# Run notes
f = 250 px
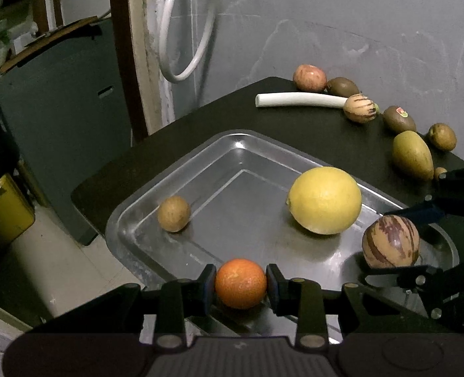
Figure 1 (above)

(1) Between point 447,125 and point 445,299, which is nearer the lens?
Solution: point 445,299
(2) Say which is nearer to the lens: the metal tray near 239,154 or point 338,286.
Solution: point 338,286
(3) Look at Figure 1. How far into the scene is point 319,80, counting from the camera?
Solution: 0.426 m
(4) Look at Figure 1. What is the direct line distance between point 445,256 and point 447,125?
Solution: 0.306 m
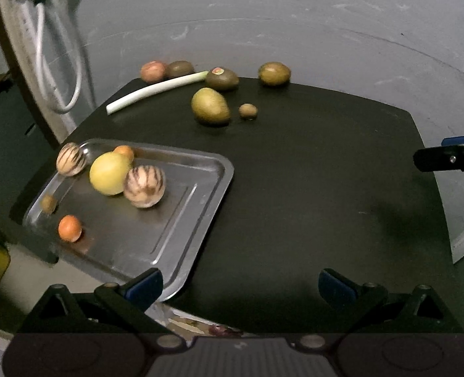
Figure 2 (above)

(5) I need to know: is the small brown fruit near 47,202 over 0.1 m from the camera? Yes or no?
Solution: yes
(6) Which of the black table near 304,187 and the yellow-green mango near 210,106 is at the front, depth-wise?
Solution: the black table
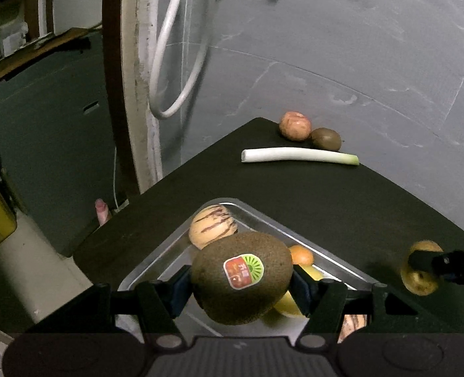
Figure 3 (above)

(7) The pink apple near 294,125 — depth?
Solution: 0.472 m
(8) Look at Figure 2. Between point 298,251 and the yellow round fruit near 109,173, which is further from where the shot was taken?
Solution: the yellow round fruit near 109,173
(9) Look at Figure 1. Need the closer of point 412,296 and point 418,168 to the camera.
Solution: point 412,296
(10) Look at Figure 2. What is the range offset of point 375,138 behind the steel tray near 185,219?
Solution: 0.085 m
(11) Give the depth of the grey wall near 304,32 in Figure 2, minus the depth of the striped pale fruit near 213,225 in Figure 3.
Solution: 0.154 m
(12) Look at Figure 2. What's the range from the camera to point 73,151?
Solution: 0.332 m
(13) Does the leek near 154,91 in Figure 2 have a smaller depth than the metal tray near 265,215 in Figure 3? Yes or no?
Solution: no
